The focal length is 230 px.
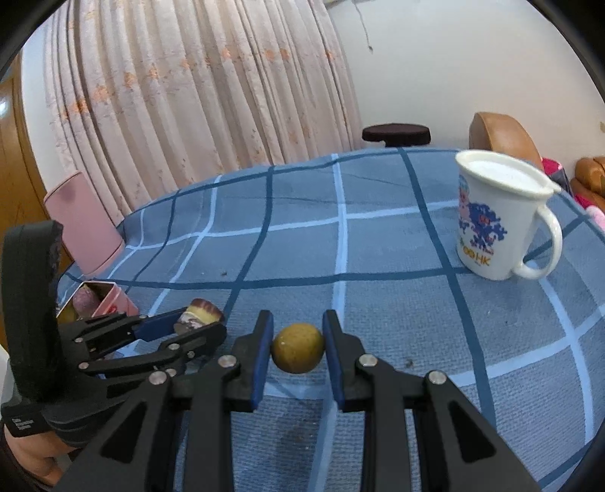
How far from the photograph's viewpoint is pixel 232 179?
368mm

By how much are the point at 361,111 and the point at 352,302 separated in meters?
2.513

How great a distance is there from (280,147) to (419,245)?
148.9cm

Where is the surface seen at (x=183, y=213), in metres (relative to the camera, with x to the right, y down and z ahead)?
(-0.208, -0.084, 0.388)

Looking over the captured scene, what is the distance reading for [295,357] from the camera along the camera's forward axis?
0.099m

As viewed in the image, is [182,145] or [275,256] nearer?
[275,256]

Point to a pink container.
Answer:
(85,223)

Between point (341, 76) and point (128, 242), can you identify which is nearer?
point (128, 242)

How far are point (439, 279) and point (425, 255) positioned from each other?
3.5cm

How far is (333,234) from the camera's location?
261mm

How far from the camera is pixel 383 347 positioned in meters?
0.142

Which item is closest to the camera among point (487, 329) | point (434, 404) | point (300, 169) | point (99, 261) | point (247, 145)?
point (434, 404)

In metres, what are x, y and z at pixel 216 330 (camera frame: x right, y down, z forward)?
(-0.057, 0.052, 0.156)

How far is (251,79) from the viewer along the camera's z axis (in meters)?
1.122

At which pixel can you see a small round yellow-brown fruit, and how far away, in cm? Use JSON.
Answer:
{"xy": [298, 347], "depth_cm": 9.9}

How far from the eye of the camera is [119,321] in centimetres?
13.8

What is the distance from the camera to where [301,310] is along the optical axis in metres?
0.187

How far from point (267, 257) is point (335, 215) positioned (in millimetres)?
102

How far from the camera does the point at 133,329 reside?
5.44 inches
